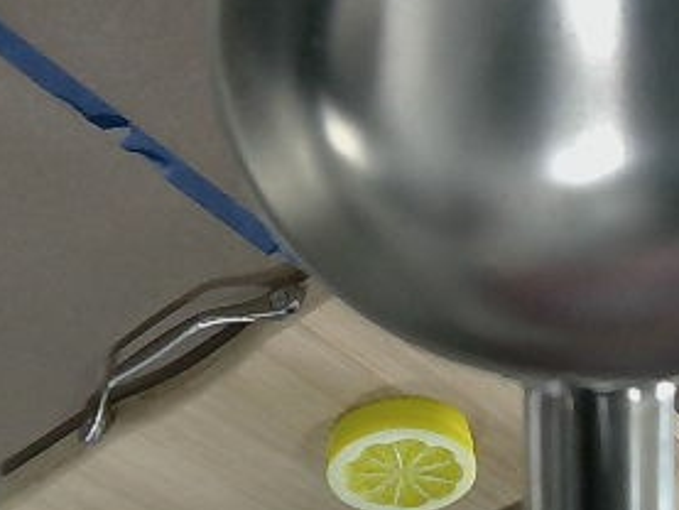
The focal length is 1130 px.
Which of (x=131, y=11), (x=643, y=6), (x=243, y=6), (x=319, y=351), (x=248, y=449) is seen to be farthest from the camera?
(x=248, y=449)

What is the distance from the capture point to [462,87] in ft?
0.32

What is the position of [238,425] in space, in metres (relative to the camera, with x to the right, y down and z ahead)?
(-0.039, 0.067, 0.459)

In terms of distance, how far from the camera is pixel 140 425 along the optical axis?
46.0cm

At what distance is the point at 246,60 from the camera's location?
11.1 cm

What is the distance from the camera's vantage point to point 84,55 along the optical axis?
35.8cm

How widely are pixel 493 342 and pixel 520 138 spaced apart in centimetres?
2.2

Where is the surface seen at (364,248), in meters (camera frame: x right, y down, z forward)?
(0.002, -0.001, 0.106)

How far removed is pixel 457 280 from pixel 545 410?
20mm

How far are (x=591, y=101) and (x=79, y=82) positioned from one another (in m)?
0.29

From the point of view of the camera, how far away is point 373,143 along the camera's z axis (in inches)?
4.01

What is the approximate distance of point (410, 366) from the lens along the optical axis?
1.429 feet

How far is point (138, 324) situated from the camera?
1.457 ft

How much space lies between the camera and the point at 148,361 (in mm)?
444

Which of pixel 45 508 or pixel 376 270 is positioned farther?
pixel 45 508

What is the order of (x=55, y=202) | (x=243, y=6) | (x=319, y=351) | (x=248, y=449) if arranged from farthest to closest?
(x=248, y=449), (x=319, y=351), (x=55, y=202), (x=243, y=6)

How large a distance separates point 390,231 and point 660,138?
0.03m

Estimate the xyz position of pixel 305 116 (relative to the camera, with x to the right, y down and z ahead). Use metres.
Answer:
(-0.003, -0.013, 0.105)

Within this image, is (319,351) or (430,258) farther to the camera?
(319,351)

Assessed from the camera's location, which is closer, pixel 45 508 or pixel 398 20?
pixel 398 20

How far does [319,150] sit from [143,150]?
0.29 m

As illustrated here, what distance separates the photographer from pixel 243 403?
1.474 feet

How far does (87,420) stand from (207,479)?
5.4 centimetres
